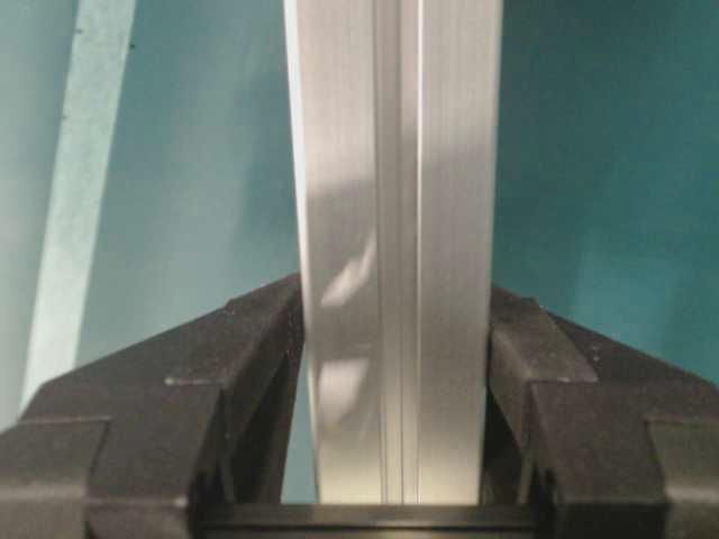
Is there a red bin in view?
no
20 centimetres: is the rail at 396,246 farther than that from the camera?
no
